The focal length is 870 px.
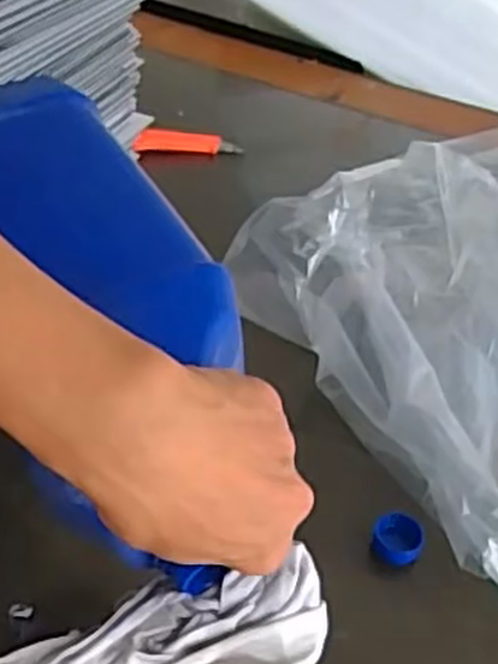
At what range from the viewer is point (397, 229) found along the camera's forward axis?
3.474 feet

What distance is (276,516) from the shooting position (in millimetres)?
337

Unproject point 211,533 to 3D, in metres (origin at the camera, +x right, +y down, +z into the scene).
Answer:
(-0.014, 0.074, 0.323)

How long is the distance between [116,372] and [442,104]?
1.253m

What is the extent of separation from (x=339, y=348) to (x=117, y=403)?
1.996 ft

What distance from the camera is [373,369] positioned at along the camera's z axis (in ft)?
2.795

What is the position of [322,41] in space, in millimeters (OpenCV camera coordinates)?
(127, -500, 1471)

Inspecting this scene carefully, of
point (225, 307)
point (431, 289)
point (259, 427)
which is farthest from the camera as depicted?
point (431, 289)

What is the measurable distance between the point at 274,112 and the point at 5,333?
1.233m

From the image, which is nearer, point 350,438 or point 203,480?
point 203,480

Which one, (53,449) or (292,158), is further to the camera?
(292,158)

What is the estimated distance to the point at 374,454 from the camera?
2.679 feet

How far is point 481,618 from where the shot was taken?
0.670 m

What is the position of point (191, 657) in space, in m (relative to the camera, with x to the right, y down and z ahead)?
(-0.029, 0.166, 0.448)

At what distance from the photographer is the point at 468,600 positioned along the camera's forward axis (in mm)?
682

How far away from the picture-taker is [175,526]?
1.029 ft

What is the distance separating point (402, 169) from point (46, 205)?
0.732 meters

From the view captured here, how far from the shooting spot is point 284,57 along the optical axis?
1486mm

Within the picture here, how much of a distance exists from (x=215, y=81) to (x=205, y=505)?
1.213 meters

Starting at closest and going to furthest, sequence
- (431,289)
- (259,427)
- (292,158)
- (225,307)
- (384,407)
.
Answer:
(259,427), (225,307), (384,407), (431,289), (292,158)

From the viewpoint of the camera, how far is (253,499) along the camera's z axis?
0.326 meters

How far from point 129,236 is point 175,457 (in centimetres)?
15.2

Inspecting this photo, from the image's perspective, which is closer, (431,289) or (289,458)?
(289,458)
